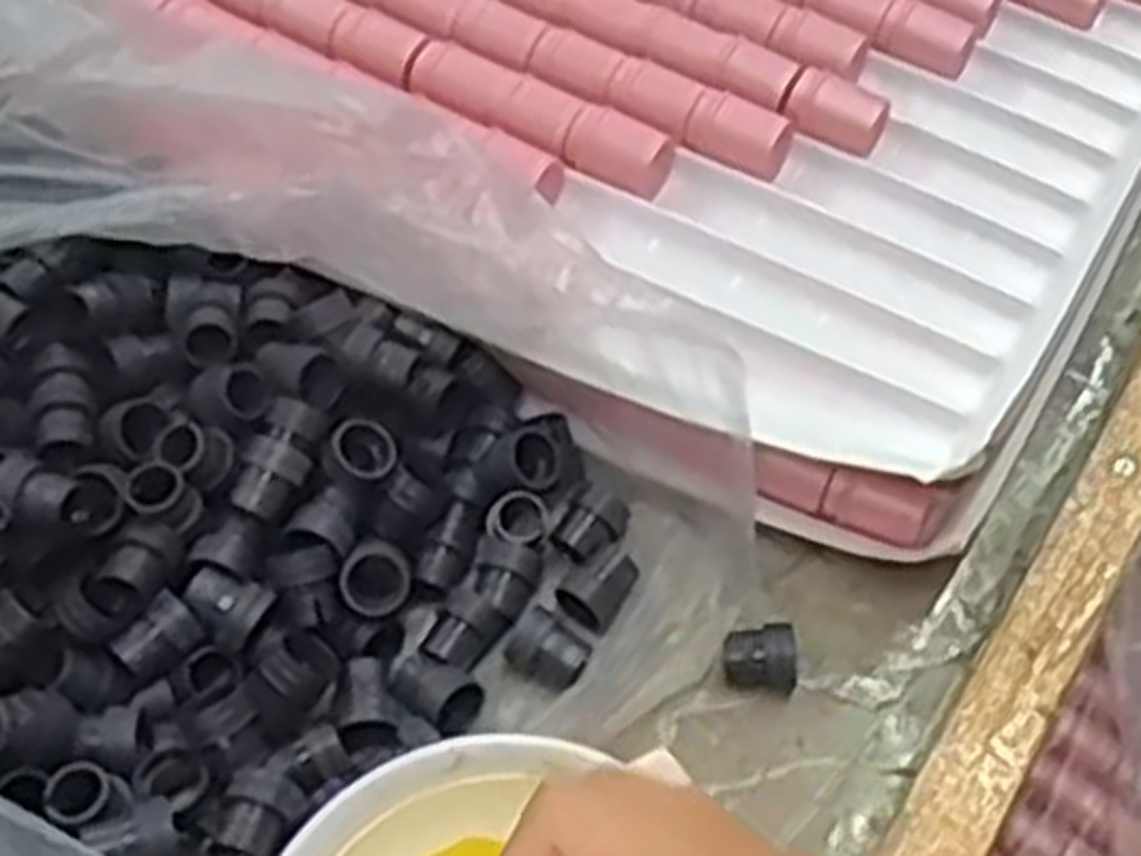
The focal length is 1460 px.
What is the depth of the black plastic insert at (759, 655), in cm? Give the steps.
Edges: (720, 660), (798, 660)
Real span ≈ 2.5 cm
Span in pixels = 798 - 720 = 78 px
Distance from the camera = focal length × real span / span in pixels = 1460 × 2.5 / 78 = 46.8 cm
